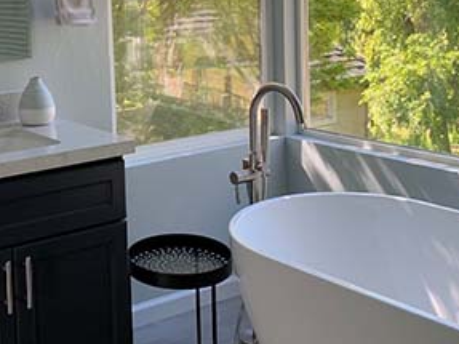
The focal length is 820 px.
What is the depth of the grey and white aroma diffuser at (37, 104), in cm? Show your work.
Edge pixels: (37, 76), (37, 128)
Real size ≈ 17.5 cm
Apparent size = 128 - 76 = 52 px
Depth = focal length * real size / apparent size = 820 * 17.5 / 52 = 276.0 cm
